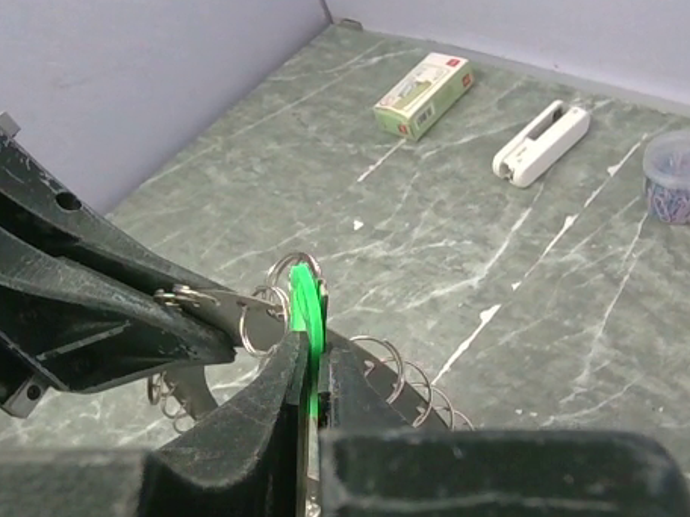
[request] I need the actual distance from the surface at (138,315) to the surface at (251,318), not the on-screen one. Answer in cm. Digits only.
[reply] 3.9
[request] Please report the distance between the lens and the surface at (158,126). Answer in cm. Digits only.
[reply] 80.6
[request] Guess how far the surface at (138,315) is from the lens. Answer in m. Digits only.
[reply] 0.203
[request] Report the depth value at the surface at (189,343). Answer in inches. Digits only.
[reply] 8.2
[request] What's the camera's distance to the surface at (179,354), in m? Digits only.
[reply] 0.213
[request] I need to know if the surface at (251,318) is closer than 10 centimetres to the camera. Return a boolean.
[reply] False
